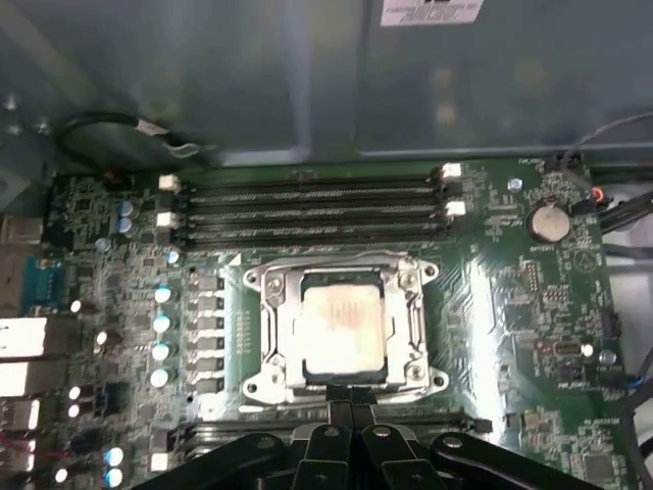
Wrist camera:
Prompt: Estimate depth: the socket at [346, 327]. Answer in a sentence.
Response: Relative to the camera, the socket at [346, 327] sits at a depth of 20.5 centimeters.

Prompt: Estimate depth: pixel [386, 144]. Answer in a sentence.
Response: Relative to the camera, pixel [386, 144] sits at a depth of 21.6 centimeters.

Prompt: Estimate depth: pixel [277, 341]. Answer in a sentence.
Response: Relative to the camera, pixel [277, 341] sits at a depth of 20.7 centimeters.

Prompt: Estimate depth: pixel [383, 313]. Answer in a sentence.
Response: Relative to the camera, pixel [383, 313] sits at a depth of 20.7 centimeters.

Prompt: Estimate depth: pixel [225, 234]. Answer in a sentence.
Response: Relative to the camera, pixel [225, 234] sits at a depth of 22.2 centimeters.

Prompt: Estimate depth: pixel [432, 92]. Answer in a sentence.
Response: Relative to the camera, pixel [432, 92] sits at a depth of 16.9 centimeters.

